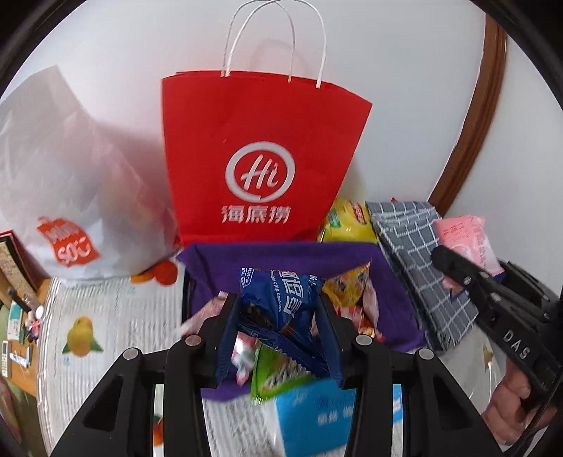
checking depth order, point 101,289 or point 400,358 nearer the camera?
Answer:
Point 400,358.
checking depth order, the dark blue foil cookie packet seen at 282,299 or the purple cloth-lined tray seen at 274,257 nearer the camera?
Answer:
The dark blue foil cookie packet.
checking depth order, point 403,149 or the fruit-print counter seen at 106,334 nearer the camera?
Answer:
The fruit-print counter seen at 106,334.
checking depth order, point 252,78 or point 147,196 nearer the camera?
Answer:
Point 252,78.
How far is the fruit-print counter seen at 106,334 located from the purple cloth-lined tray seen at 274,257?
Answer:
292 mm.
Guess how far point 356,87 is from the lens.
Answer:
276 mm.
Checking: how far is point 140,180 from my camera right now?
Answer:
253 mm.
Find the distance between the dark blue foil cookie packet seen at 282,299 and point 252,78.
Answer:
194 mm.
